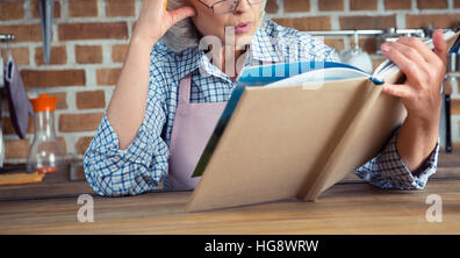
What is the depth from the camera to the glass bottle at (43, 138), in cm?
224.2
